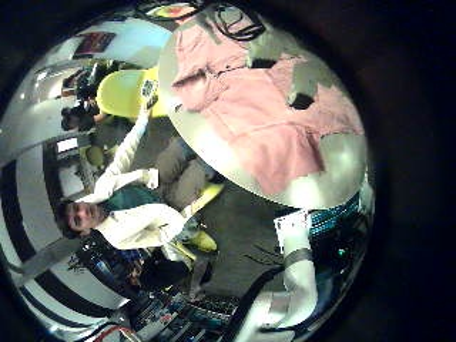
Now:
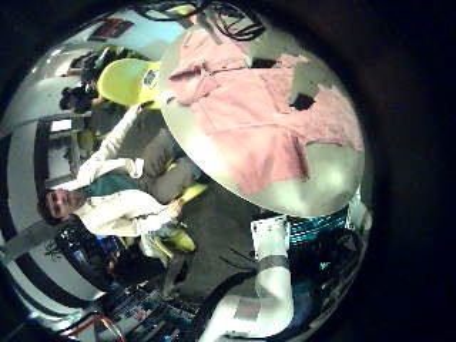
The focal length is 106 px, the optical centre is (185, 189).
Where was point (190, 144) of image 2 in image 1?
[207, 151]
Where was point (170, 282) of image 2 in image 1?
[196, 284]
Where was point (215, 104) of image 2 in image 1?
[227, 107]
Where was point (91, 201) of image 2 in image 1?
[114, 215]
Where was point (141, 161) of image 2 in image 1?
[156, 171]
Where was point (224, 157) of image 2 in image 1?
[244, 160]
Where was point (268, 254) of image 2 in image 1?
[293, 249]
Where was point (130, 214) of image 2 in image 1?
[153, 225]
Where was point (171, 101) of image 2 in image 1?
[180, 109]
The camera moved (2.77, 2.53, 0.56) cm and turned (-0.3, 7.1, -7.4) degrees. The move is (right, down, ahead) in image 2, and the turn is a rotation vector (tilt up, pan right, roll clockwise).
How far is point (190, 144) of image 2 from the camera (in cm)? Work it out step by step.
In image 1: (207, 151)
Lens distortion: small
Corrected for the turn = (207, 151) rotated by (0.3, -7.1, 7.4) degrees = (198, 153)
Shift in y = 153 - 144 = 9 px, too small to triangulate
Depth by eye ≈ 30.0 cm
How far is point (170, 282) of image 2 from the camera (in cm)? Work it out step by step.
In image 1: (196, 284)
Lens distortion: too large to triangulate
Depth by eye ≈ 86.0 cm
